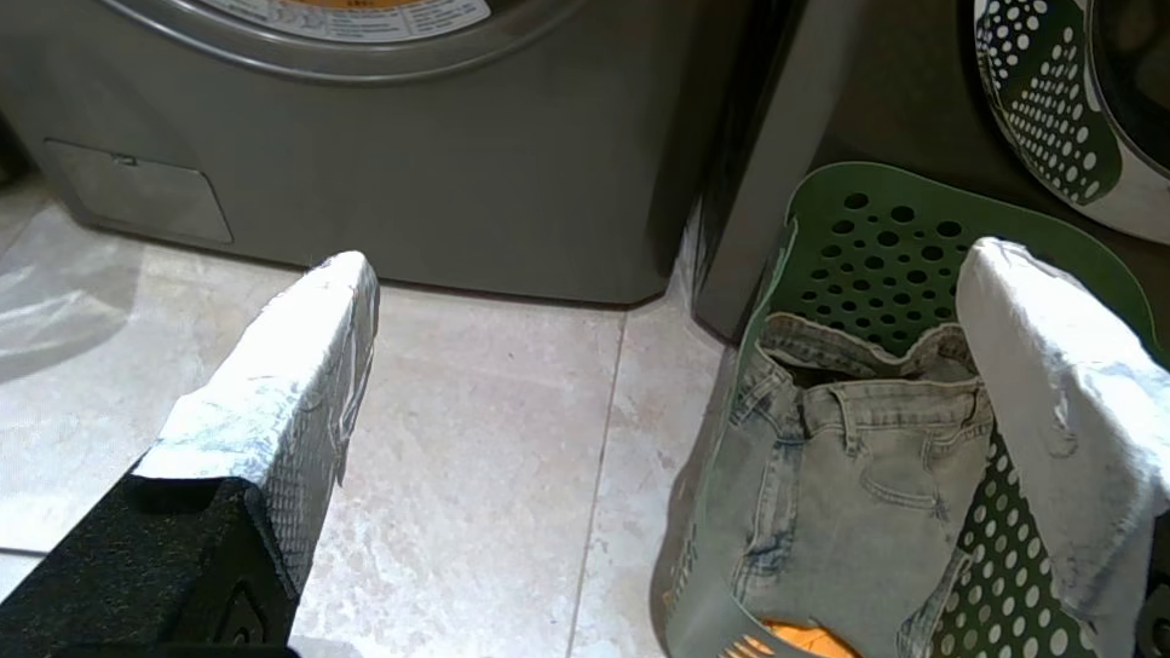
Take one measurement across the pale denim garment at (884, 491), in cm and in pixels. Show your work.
Actual size ≈ 18.3 cm
Opposite edges: (763, 466), (967, 509)
Size in the image = √((967 − 763)² + (509 − 466)²) = 208 px
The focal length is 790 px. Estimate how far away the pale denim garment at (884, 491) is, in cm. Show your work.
Distance = focal length × actual size / size in the image = 790 × 18.3 / 208 = 69.5 cm
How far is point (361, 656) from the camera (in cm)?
67.2
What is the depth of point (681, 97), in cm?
65.3
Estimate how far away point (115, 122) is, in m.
0.728
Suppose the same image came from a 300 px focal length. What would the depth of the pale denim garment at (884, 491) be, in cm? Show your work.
Distance = focal length × actual size / size in the image = 300 × 18.3 / 208 = 26.4 cm
